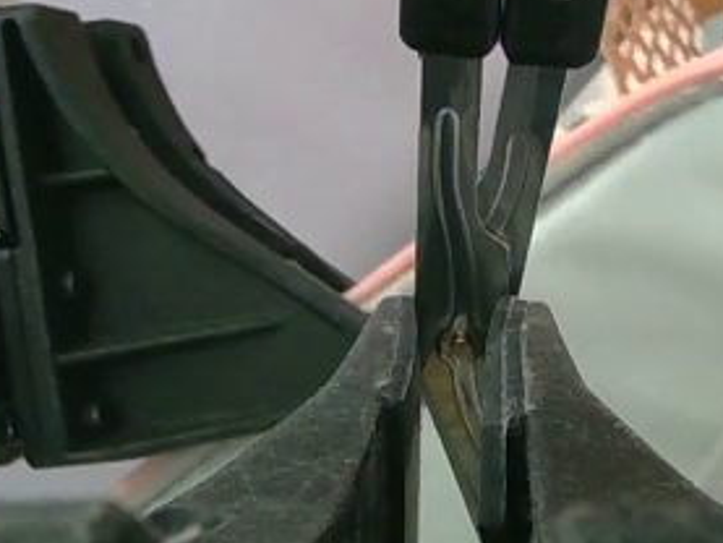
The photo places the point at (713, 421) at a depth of 10 inches.
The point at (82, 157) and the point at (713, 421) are 6 inches apart.
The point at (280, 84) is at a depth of 25 inches.
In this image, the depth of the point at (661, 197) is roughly 9 inches.
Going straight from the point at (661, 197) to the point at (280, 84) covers 18 inches.
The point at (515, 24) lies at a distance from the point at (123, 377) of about 6 inches.
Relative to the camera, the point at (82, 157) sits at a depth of 9 inches.
